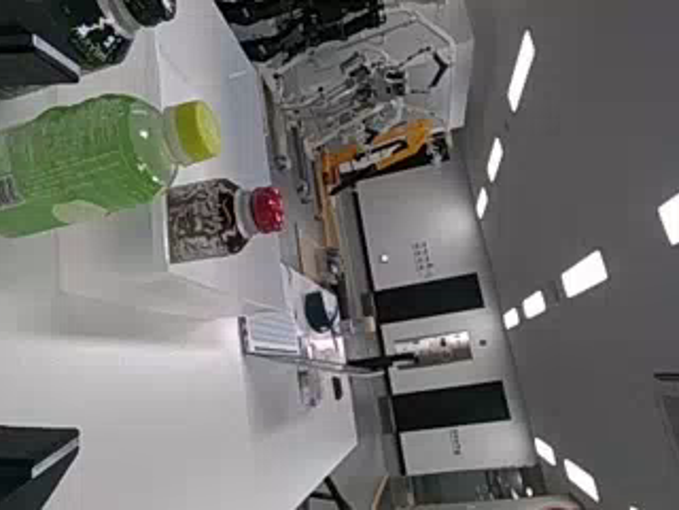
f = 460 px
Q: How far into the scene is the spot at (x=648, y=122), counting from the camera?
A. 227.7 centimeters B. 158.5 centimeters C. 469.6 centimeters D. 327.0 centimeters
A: D. 327.0 centimeters
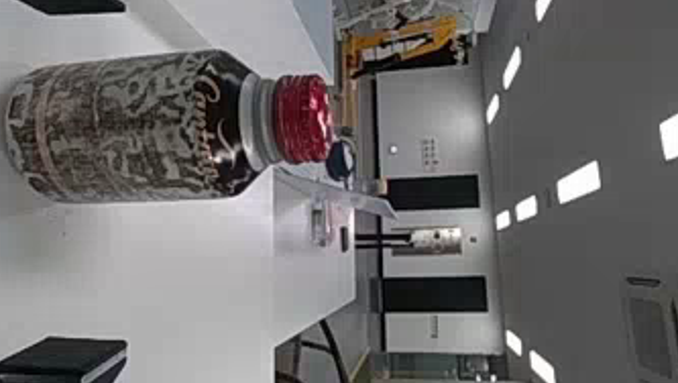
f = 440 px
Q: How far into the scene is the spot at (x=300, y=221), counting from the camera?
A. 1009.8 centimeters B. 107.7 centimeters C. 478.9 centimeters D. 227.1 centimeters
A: B. 107.7 centimeters
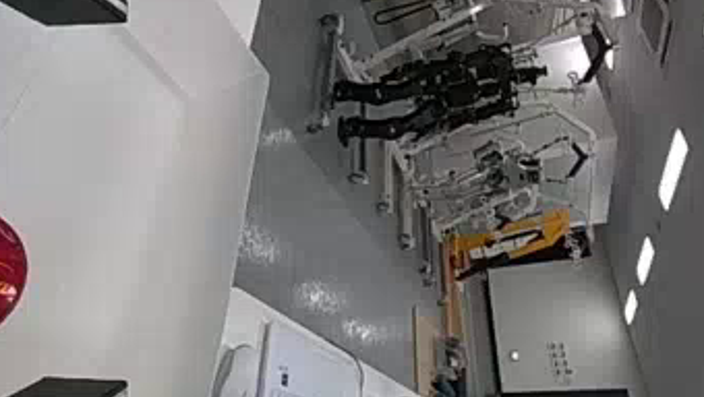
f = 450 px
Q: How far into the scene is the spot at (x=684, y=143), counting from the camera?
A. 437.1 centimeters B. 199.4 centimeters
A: A. 437.1 centimeters
